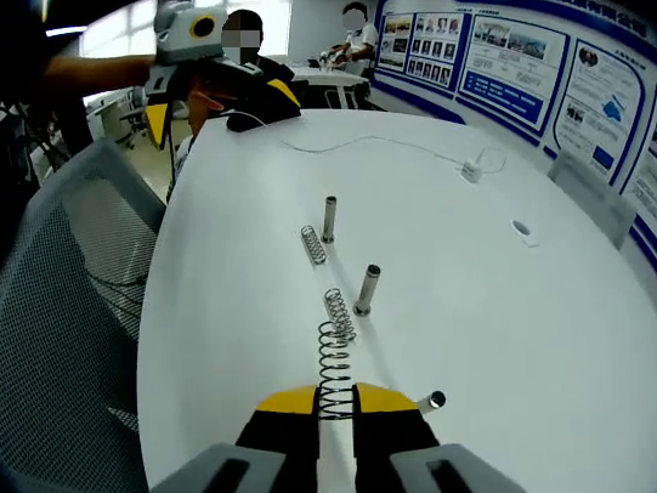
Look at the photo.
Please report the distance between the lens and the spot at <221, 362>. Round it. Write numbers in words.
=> Nineteen centimetres
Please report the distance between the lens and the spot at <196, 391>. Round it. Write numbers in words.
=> Seventeen centimetres
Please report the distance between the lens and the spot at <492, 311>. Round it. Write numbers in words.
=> Twenty-five centimetres
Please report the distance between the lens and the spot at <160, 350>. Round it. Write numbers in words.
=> Nineteen centimetres
